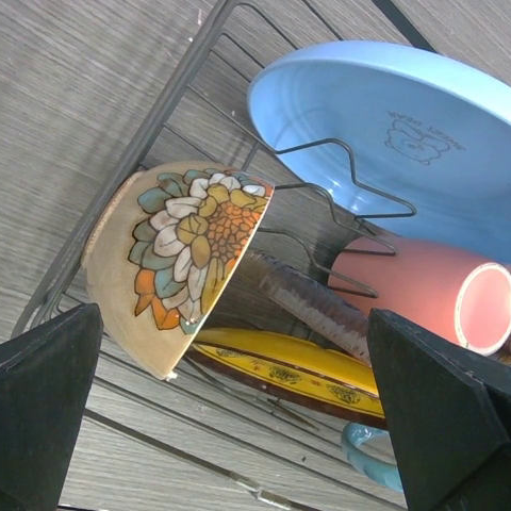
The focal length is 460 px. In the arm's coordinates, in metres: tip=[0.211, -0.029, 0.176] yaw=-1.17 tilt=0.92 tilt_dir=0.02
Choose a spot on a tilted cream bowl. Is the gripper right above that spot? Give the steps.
Tilted cream bowl: at (151, 266)
Going straight down, the gripper lands at: (189, 298)
Offset right in the picture ≈ -0.012 m
Offset up in the picture ≈ 0.013 m
Picture right, in the arm's axes = (cos(yaw), sin(yaw)) = (cos(-1.17), sin(-1.17)) = (0.390, -0.921)
Picture up, in the arm's axes = (-sin(yaw), cos(yaw)) = (0.921, 0.390)
Move = offset right × picture right + offset up × picture up = -0.012 × (0.390, -0.921) + 0.013 × (0.921, 0.390) = (0.007, 0.016) m
New position = tip + move = (0.211, -0.029) + (0.007, 0.016) = (0.218, -0.013) m
Distance to move = √(0.007² + 0.016²) = 0.017 m
Lined up (within 0.02 m)? 0.017 < 0.02, so yes
